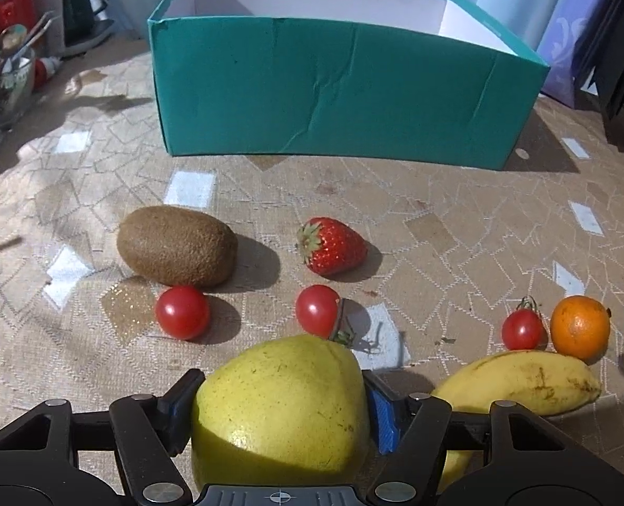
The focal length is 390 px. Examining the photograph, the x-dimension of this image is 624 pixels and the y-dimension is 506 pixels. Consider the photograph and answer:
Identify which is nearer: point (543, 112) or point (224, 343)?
point (224, 343)

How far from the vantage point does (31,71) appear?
1.012ft

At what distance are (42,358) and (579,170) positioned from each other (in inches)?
19.89

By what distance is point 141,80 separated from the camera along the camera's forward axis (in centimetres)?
35.6

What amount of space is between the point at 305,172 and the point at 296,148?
23 mm

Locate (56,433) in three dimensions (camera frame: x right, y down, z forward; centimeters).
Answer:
(-5.7, 4.0, 6.9)

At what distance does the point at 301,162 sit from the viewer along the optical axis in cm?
29.0

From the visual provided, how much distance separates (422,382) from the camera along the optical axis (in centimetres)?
19.5

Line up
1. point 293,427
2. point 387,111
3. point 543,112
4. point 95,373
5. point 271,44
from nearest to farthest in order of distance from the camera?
1. point 293,427
2. point 95,373
3. point 271,44
4. point 387,111
5. point 543,112

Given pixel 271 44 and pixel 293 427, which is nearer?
pixel 293 427

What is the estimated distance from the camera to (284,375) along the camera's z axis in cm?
10.4

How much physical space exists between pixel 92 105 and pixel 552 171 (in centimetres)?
46.0

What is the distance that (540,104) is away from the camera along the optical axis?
0.445 meters

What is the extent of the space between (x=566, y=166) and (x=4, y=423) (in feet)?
1.707

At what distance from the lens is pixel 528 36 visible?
1.864ft

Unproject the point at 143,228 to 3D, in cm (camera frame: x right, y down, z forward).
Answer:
(-8.6, -1.4, 19.0)

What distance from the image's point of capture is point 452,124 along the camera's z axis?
0.924 ft
